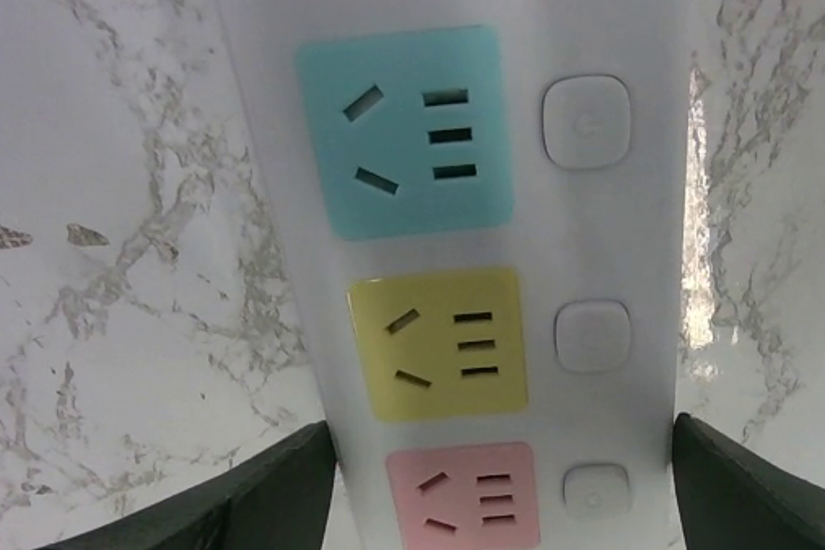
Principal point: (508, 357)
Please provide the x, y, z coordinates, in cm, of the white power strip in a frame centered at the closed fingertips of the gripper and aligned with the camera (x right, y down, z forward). (-0.5, -5.8, -4.0)
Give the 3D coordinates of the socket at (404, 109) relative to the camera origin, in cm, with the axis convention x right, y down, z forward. (-1.8, -4.2, 10.8)
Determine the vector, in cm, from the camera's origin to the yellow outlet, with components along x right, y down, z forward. (-1.4, -0.5, 12.7)
